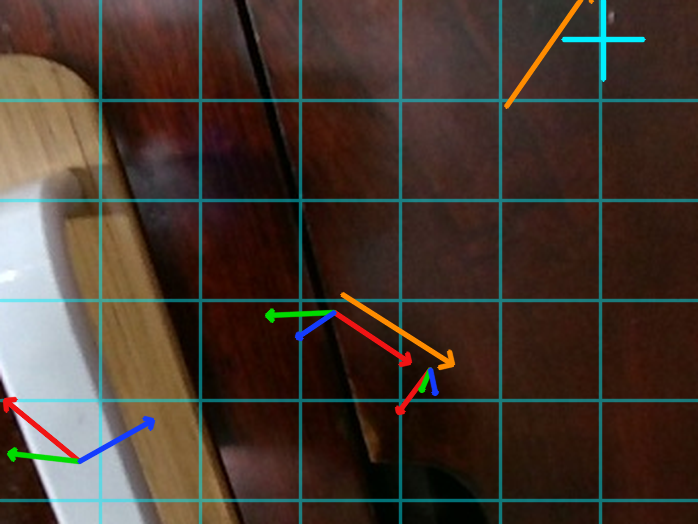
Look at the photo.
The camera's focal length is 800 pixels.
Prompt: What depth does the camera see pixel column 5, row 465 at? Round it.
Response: 6 inches.

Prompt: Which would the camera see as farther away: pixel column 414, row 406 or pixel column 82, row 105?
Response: Pixel column 414, row 406.

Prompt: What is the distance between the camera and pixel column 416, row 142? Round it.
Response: 6 inches.

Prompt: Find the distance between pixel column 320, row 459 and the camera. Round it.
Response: 6 inches.

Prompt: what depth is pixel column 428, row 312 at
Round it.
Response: 6 inches.

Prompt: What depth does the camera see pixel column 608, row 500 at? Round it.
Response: 6 inches.

